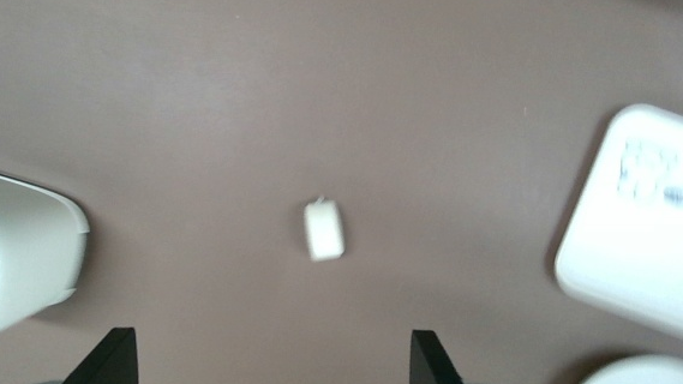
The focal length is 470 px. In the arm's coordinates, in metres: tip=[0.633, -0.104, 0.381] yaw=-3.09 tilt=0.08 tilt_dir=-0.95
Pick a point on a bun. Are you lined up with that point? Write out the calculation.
Bun: pixel (323, 231)
Where the gripper would land: (308, 230)
Gap right in the image: about 0.017 m
Gap up in the image: about 0.000 m
Image right, in the arm's axes = (cos(yaw), sin(yaw)) = (cos(-3.09), sin(-3.09)) = (-0.999, -0.052)
Image up, in the arm's axes = (-sin(yaw), cos(yaw)) = (0.052, -0.999)
Move = gap right * image right + gap up * image up = 0.017 * (-0.999, -0.052) + 0.000 * (0.052, -0.999) = (-0.017, -0.001) m
New position = tip + move = (0.633, -0.104) + (-0.017, -0.001) = (0.616, -0.105) m
Length of the move = sqrt((-0.017)^2 + (-0.001)^2) = 0.017 m
Lined up (within 0.02 m)? 0.017 < 0.02, so yes
